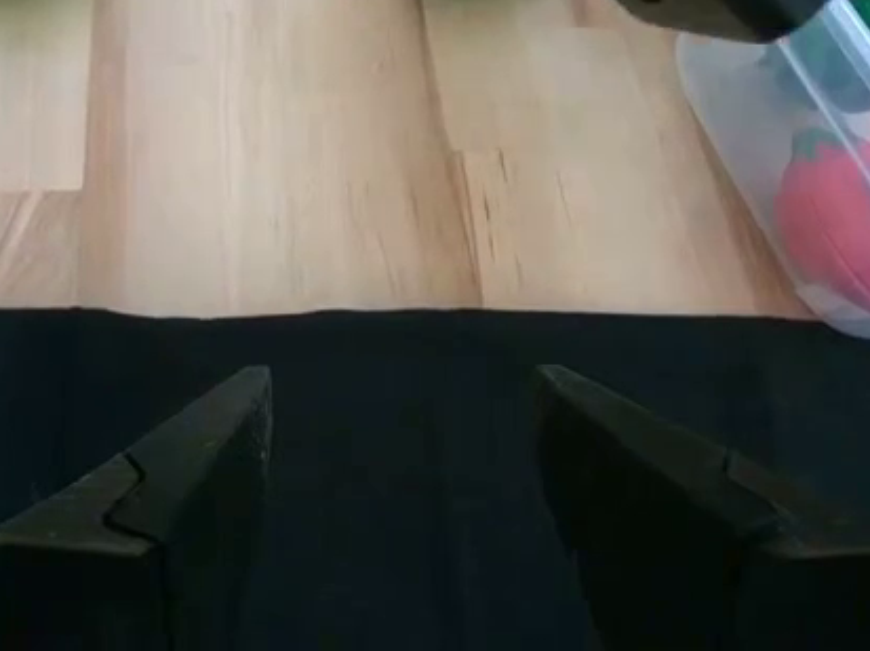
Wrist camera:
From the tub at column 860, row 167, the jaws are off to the left as seen in the photo.
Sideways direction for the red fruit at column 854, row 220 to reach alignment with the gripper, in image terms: left.
